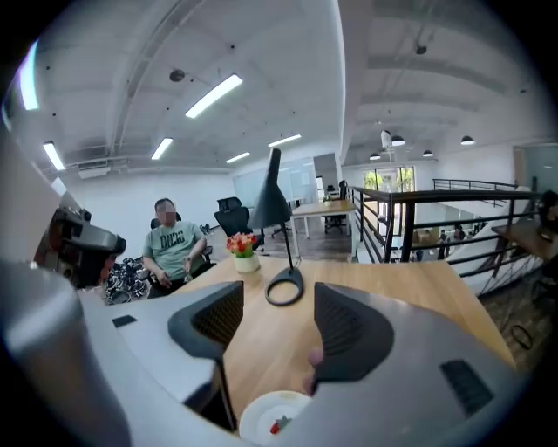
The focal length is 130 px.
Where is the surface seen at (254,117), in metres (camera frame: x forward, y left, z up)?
(3.472, 0.826, 3.230)

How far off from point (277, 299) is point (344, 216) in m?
2.989

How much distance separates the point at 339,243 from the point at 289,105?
3910 mm

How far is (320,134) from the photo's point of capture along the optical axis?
4.501 m

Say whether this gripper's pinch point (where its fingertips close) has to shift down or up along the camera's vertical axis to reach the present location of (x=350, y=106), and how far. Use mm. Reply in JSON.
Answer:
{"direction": "up", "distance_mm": 1607}

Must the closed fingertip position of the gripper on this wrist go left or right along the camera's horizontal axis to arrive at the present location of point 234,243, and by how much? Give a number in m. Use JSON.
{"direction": "left", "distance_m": 0.212}

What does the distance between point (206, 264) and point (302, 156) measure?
5220mm

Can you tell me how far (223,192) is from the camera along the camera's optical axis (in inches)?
238.71

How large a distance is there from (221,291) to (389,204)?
3.469 ft

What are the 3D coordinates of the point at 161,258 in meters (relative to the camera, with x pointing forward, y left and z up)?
(0.871, 1.016, -0.333)

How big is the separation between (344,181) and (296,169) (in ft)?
9.848

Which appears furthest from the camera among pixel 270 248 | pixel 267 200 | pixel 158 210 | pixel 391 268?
pixel 270 248

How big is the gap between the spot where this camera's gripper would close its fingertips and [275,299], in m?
0.399

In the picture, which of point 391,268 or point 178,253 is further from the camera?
point 178,253

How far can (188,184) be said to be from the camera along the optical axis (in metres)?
4.796

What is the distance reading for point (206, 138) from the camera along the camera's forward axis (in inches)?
158.05

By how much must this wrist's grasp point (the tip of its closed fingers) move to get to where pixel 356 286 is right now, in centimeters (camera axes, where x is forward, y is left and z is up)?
(29.8, -28.0, -18.8)

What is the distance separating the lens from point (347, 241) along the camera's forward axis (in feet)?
7.691

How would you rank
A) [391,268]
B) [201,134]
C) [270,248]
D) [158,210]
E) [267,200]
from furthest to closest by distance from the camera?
1. [201,134]
2. [270,248]
3. [158,210]
4. [391,268]
5. [267,200]

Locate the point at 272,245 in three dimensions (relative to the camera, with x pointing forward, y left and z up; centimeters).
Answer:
(288.9, 17.7, -57.7)

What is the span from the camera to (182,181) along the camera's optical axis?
15.035ft

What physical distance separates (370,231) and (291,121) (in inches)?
174.31

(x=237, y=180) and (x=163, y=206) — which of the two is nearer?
(x=163, y=206)

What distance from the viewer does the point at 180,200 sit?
174.54 inches

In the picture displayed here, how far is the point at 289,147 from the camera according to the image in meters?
5.145

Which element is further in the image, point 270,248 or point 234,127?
point 234,127

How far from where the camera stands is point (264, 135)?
15.656ft
